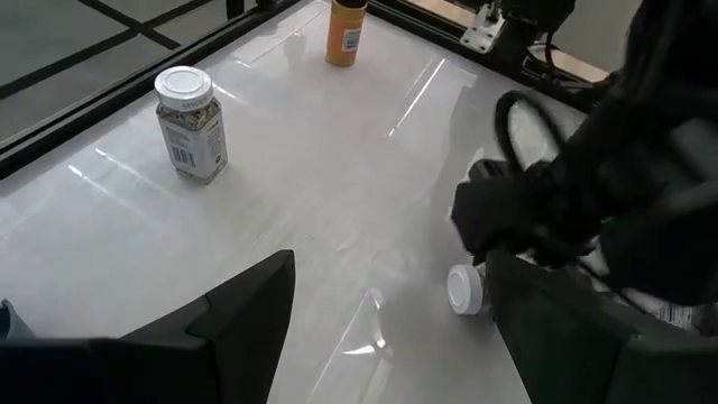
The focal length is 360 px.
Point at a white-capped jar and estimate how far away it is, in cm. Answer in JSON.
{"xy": [191, 107], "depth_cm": 30.2}
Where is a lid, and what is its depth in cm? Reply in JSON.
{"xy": [183, 83], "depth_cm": 30.4}
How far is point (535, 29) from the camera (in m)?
0.563
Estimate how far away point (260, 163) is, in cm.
40.8
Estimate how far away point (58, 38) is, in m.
1.768
